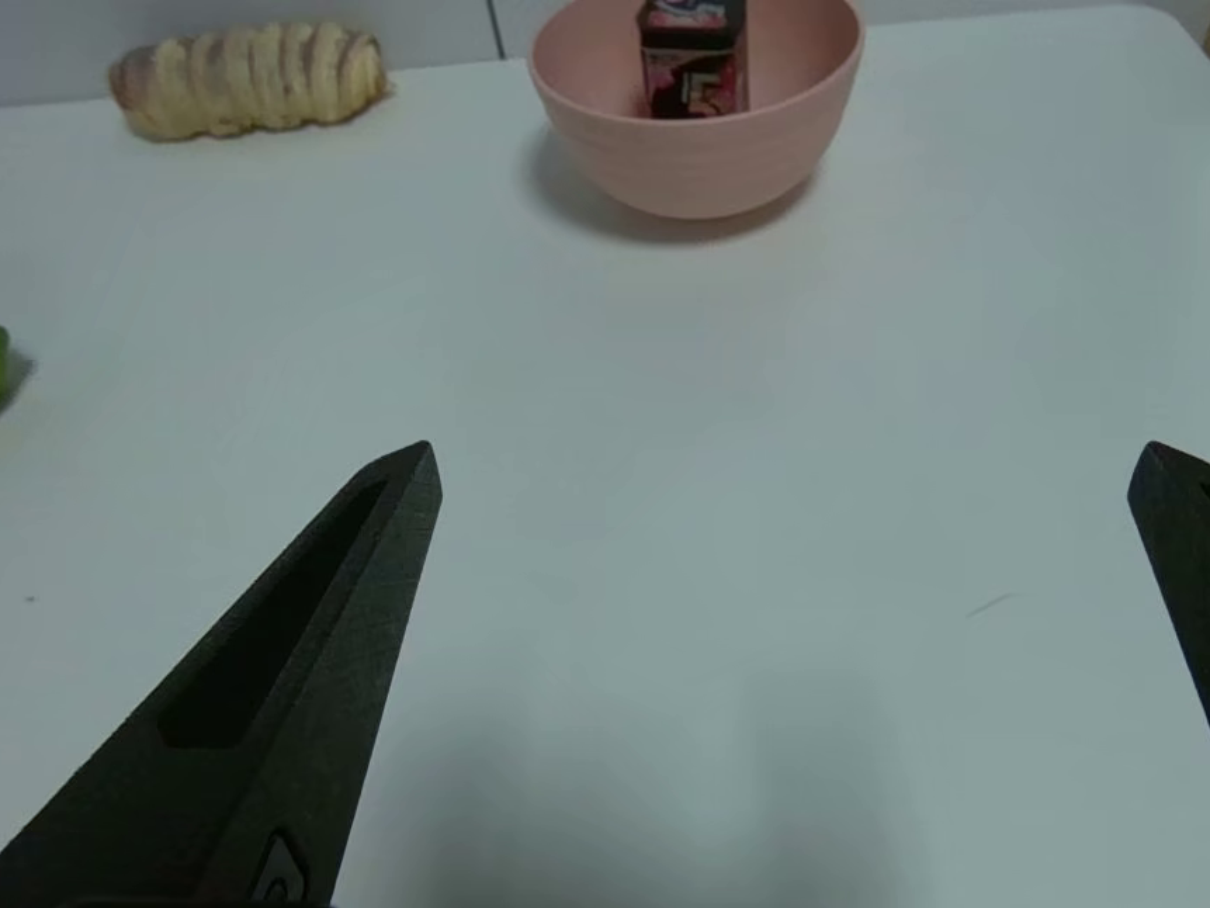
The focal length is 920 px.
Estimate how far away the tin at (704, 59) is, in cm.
40.3
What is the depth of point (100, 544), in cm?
34.1
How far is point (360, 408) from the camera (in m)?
0.38
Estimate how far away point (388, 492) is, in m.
0.11
